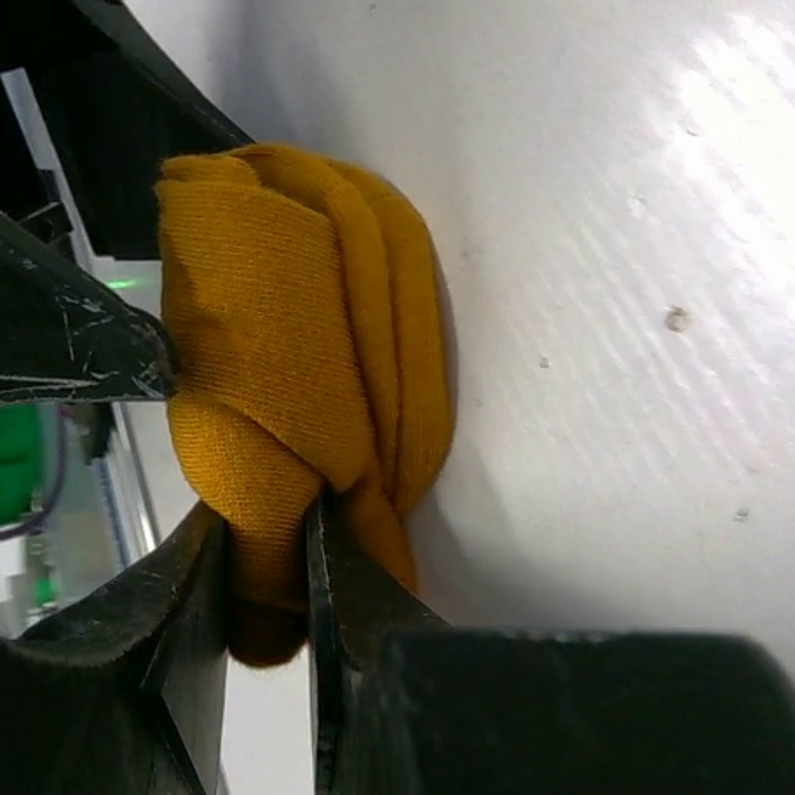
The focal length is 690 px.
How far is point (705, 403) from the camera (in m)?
0.082
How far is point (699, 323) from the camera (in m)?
0.081
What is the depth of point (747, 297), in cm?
7.6
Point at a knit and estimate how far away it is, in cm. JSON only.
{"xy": [302, 295], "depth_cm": 11.9}
